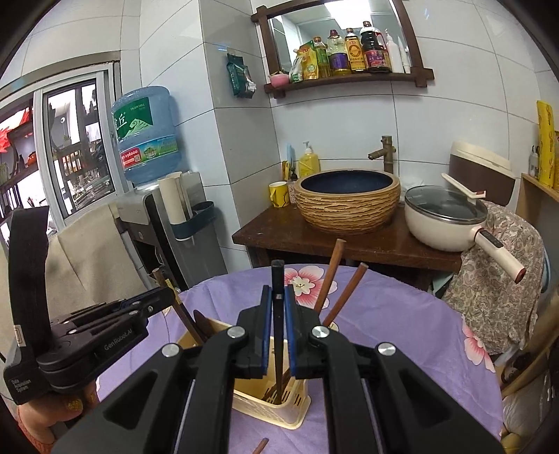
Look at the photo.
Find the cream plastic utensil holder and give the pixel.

273,409

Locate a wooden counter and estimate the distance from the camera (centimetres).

276,234, 75.5 cm

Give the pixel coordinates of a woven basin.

348,201

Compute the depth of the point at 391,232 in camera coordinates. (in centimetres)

62.8 cm

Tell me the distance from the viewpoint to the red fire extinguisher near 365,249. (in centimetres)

This photo doesn't show any red fire extinguisher.

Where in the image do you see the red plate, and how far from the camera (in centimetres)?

This photo doesn't show any red plate.

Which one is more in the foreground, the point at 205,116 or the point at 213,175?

The point at 205,116

